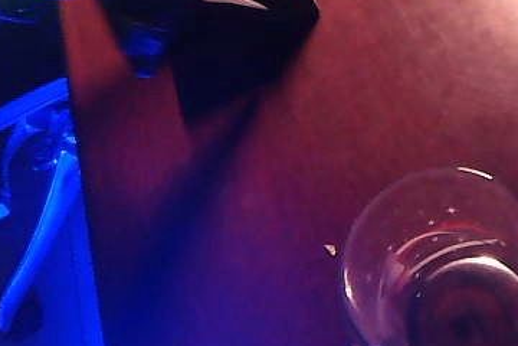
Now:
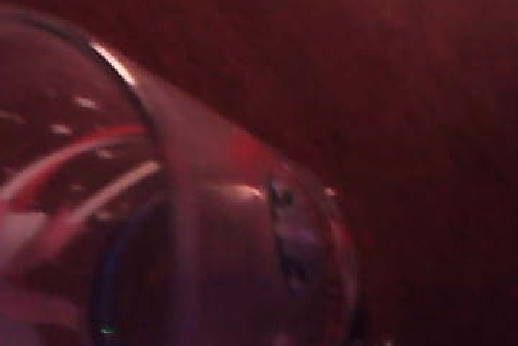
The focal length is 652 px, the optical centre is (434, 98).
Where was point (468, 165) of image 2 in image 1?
out of view
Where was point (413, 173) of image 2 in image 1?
out of view
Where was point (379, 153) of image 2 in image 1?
out of view
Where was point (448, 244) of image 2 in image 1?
out of view
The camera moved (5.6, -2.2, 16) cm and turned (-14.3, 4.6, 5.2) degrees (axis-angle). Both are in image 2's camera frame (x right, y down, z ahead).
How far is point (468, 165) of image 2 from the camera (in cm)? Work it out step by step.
In image 1: out of view, so can't triangulate
Depth by eye ≈ 17.2 cm
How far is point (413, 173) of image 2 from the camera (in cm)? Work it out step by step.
In image 1: out of view, so can't triangulate
Depth by eye ≈ 17.4 cm
